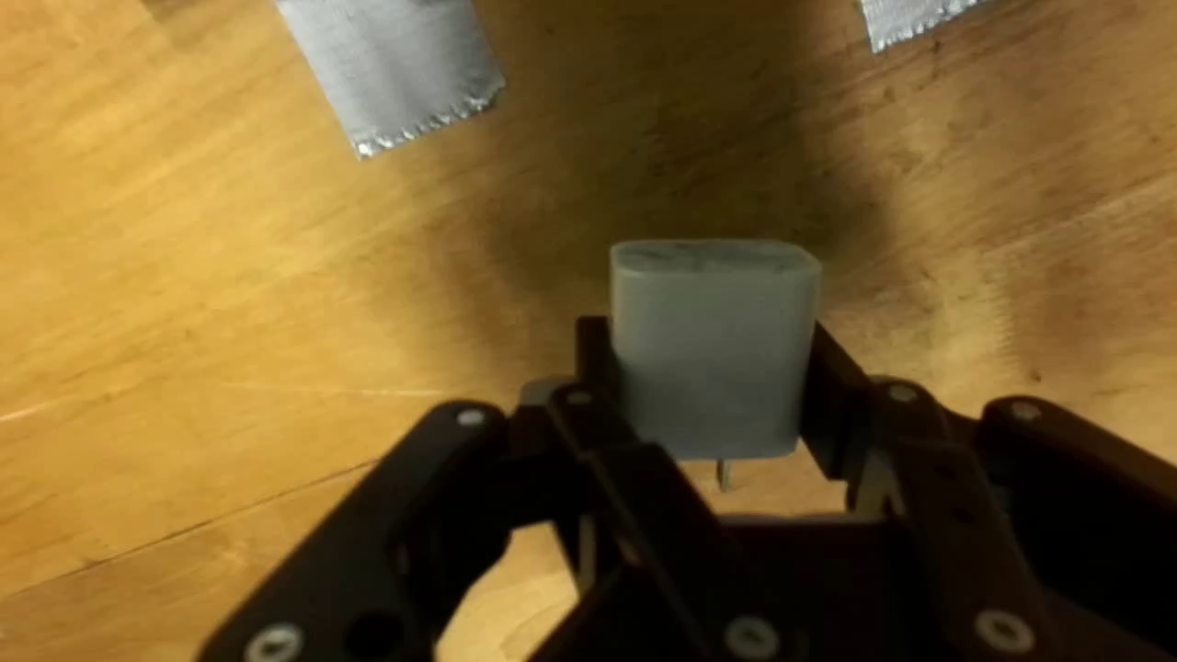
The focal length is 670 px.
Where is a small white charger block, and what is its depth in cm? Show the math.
Location: (713, 297)
Endpoints: (614, 350), (809, 348)
Span in pixels = √((809 - 614)² + (350 - 348)²) = 195 px
Real span ≈ 4.1 cm
Depth = focal length · real span / span in pixels = 670 · 4.1 / 195 = 14.1 cm
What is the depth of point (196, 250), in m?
0.211
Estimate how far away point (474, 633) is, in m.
0.299
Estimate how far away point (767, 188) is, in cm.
19.7
